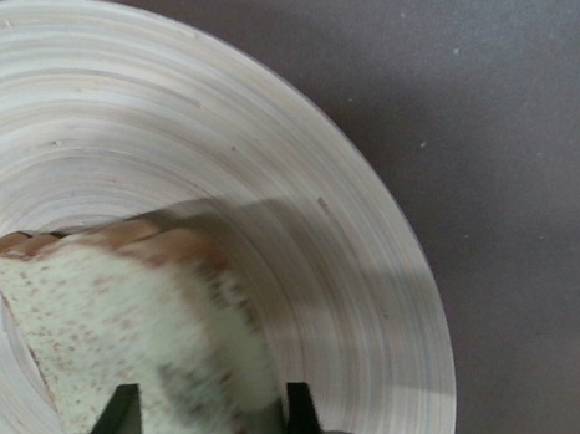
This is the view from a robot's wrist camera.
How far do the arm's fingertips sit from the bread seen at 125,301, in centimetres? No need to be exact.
I'd put it at 5cm.

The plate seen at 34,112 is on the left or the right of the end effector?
Left, I think.

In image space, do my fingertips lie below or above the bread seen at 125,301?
The fingertips appear below the bread seen at 125,301 in the photo.

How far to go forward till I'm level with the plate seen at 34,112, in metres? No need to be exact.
Around 0.04m to go.

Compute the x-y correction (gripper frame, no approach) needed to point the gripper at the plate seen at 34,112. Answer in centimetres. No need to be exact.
The gripper should go 7cm left and 10cm up.

